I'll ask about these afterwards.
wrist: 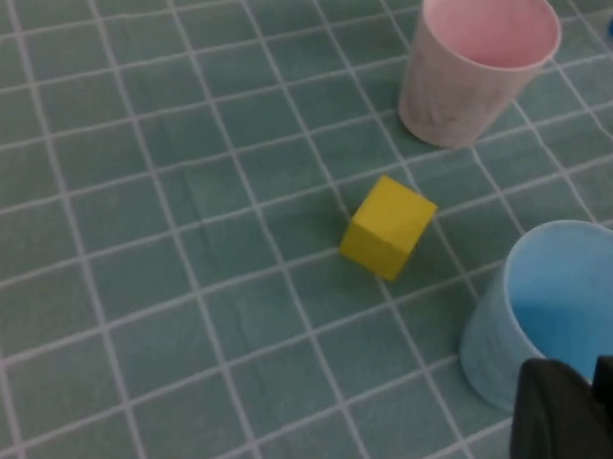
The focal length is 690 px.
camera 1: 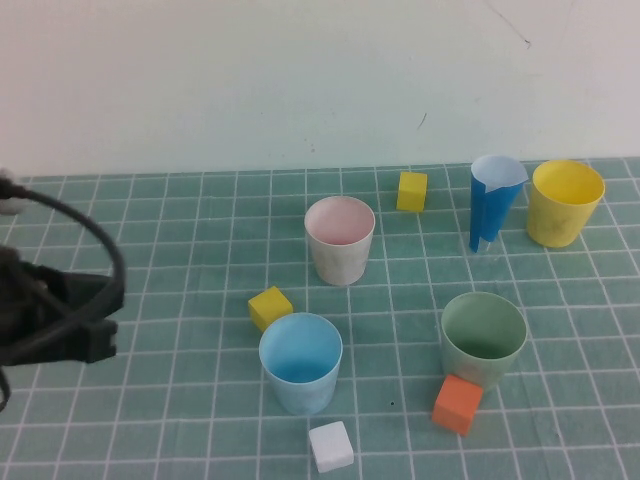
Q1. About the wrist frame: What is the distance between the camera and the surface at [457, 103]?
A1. 0.396 metres

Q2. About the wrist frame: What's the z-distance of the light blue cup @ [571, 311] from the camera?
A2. 0.344 metres

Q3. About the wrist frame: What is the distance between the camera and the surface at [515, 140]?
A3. 0.452 metres

